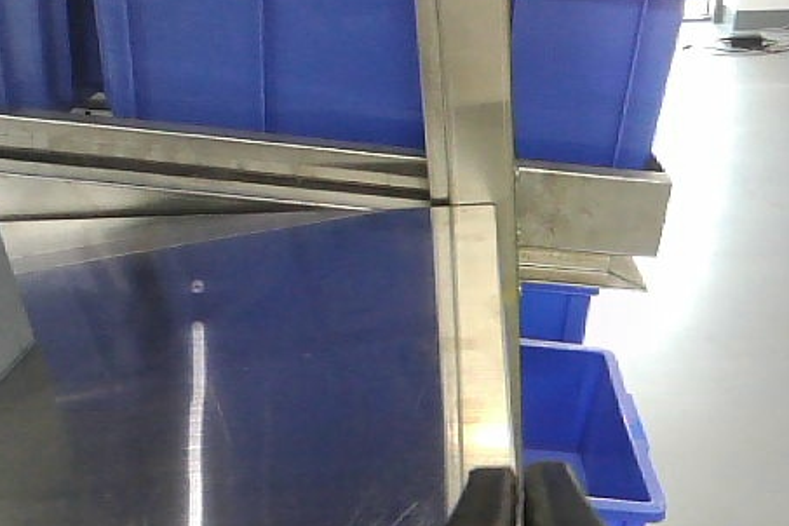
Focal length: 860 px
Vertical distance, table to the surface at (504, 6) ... 15 cm
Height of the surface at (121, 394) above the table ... 0 cm
